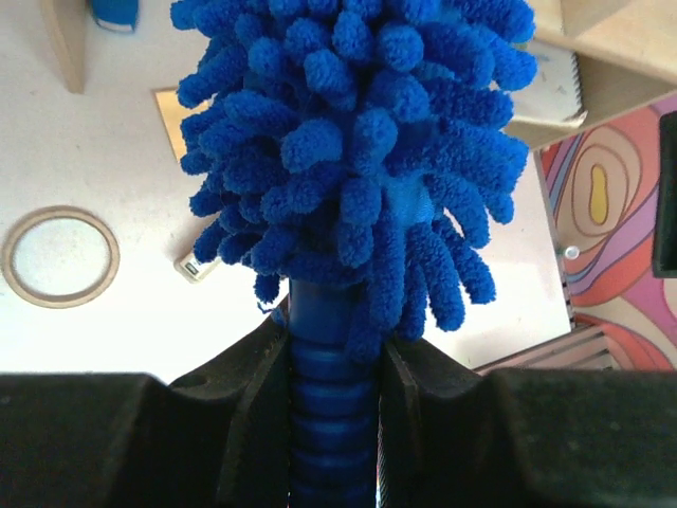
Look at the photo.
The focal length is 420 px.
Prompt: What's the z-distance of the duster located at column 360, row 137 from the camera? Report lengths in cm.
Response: approximately 8.6 cm

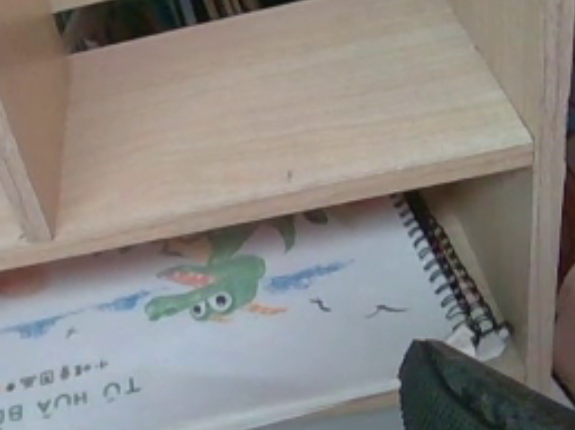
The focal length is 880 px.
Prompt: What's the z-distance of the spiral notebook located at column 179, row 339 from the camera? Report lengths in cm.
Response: approximately 43.4 cm

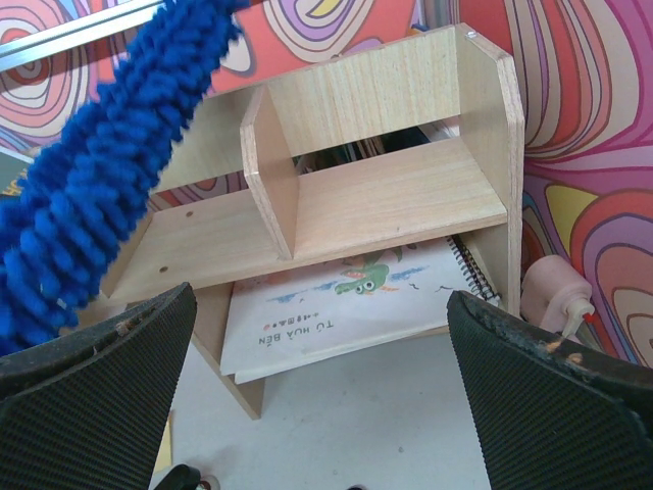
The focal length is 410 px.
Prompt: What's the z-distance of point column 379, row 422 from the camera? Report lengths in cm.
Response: approximately 47.8 cm

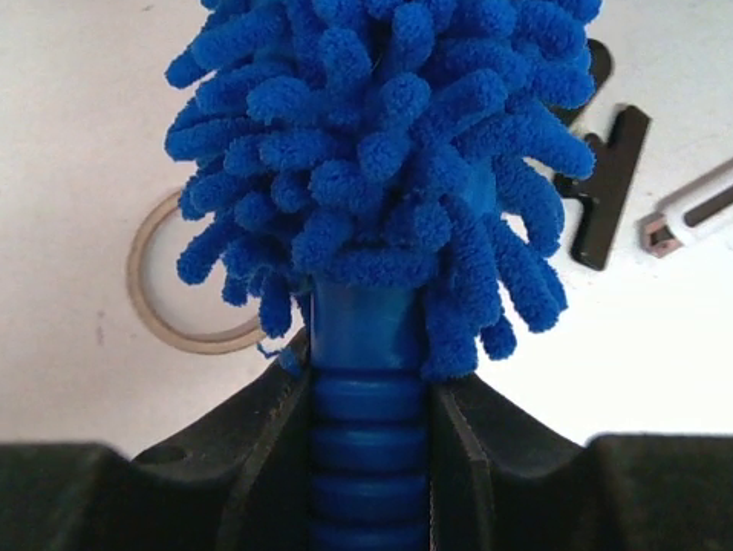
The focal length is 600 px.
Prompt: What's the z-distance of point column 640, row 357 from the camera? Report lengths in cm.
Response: approximately 33.2 cm

